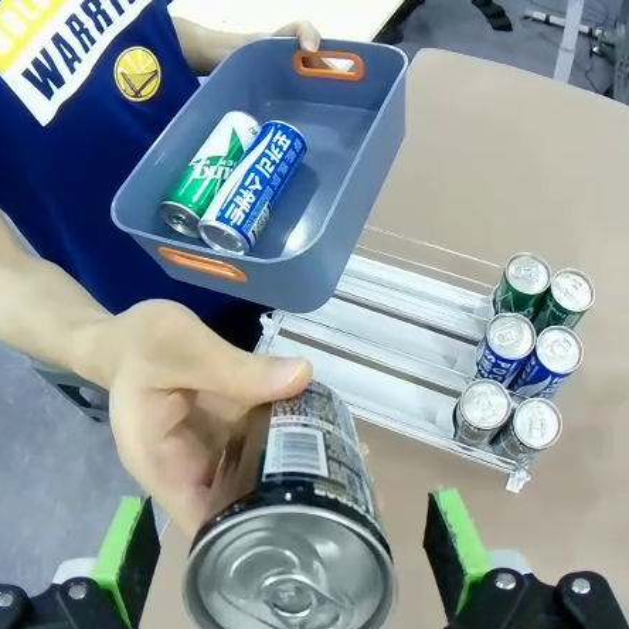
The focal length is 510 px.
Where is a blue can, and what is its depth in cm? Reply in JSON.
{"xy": [251, 184], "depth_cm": 43.0}
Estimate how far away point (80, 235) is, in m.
0.52
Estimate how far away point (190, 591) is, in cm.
11.0
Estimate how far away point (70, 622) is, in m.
0.08
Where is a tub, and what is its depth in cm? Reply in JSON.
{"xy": [369, 170], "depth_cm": 40.5}
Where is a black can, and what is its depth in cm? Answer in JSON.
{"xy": [298, 489], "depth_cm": 11.8}
